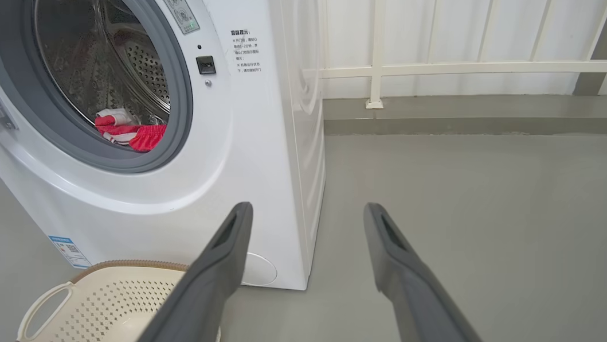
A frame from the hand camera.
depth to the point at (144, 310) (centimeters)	56.2
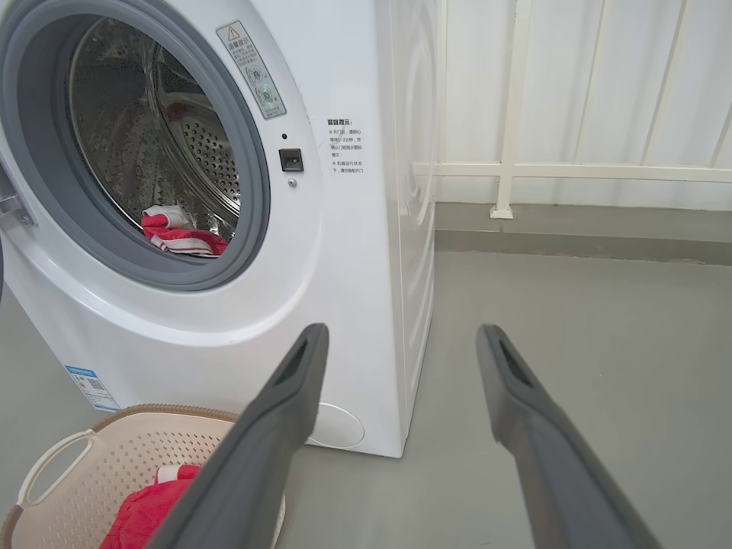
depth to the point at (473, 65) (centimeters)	101.4
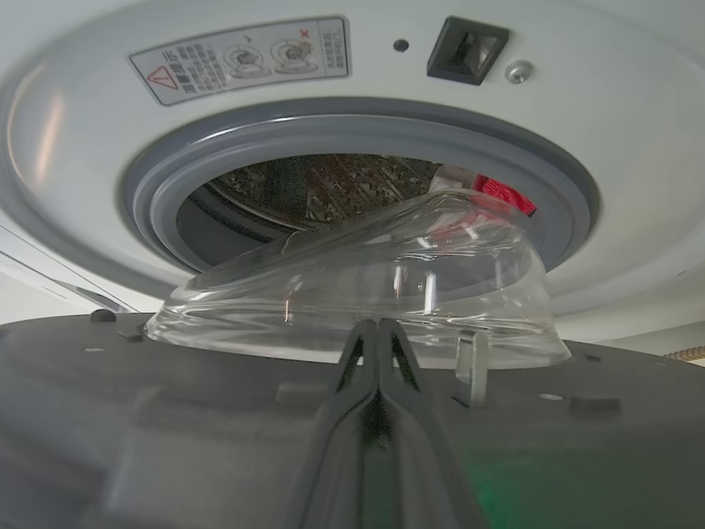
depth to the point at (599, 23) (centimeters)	11.3
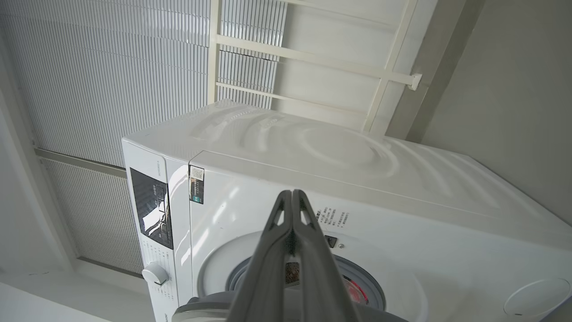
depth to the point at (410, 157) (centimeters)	51.9
